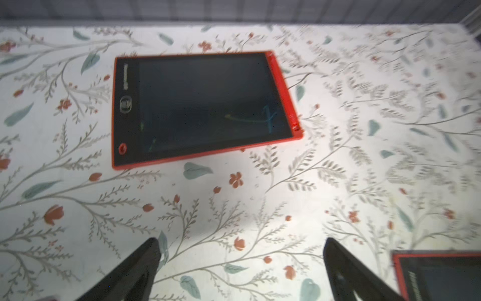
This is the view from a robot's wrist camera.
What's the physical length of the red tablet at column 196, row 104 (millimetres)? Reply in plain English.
My estimate is 225 millimeters.

